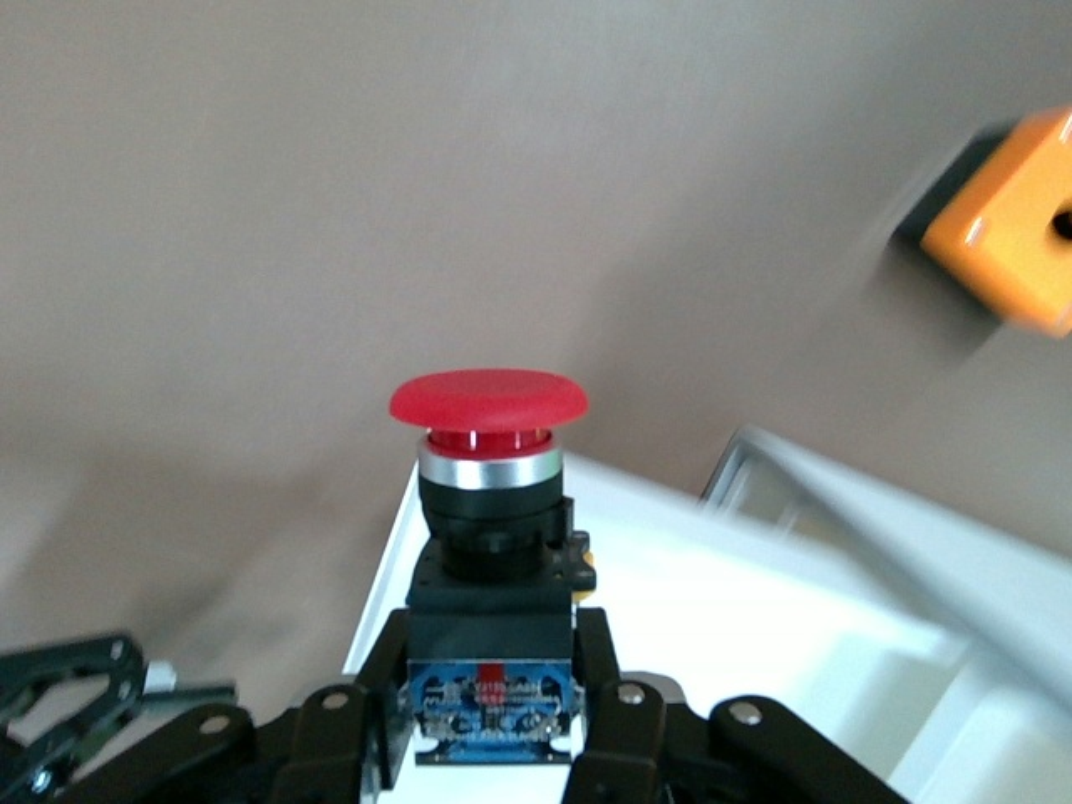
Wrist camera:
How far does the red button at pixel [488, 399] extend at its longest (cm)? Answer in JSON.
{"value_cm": 3.9}
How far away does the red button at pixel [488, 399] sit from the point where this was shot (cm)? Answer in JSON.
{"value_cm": 12.7}
